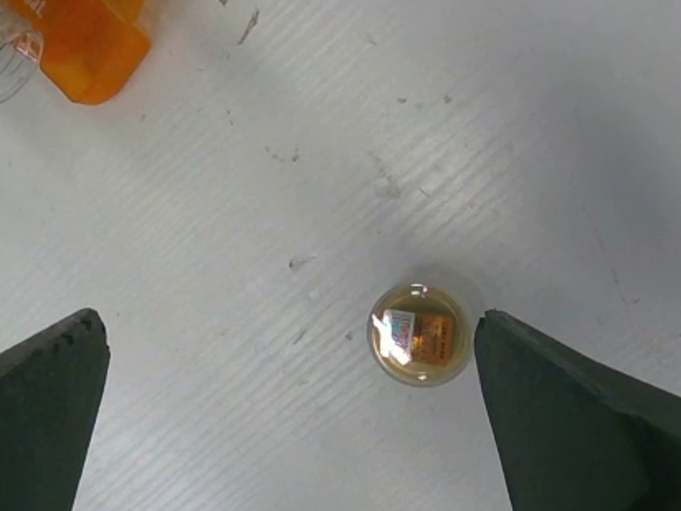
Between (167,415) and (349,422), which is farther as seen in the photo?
(167,415)

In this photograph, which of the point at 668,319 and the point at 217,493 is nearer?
the point at 668,319

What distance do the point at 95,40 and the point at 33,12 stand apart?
0.03 meters

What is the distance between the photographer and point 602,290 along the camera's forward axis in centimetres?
23.3

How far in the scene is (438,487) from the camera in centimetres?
25.4

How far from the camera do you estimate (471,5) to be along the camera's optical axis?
0.777 feet

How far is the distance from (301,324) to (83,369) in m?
0.14

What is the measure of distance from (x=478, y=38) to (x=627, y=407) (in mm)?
177

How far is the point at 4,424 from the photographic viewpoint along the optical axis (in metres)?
0.09

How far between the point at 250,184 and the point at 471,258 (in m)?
0.09

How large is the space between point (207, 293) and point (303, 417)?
0.216ft

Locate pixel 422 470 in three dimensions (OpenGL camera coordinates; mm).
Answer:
(32, -84, -255)

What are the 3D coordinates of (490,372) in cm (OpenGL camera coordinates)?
(3.2, -2.5, -14.2)

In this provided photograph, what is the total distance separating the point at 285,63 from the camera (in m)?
0.26

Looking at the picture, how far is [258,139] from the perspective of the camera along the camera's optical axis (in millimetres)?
262

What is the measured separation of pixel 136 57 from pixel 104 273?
0.317ft

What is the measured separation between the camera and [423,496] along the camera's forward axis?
0.26m

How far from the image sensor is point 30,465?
104mm

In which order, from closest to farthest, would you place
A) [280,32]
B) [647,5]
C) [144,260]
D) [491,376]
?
[491,376] < [647,5] < [280,32] < [144,260]

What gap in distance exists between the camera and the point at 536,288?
23.9cm

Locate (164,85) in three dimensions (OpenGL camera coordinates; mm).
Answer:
(-76, 73, -271)

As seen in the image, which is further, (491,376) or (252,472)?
(252,472)

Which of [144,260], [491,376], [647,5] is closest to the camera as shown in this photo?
[491,376]
